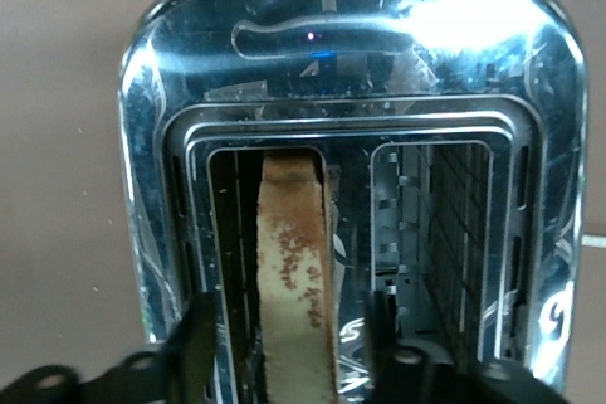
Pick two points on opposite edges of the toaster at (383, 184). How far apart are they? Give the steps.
Actual size ≈ 14.8 cm
Opposite edges: (128, 208), (583, 166)
Size in the image = sqrt((583 - 128)^2 + (208 - 166)^2) = 457 px
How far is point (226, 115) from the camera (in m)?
0.150
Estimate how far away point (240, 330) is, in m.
0.180
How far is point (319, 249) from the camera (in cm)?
14.1
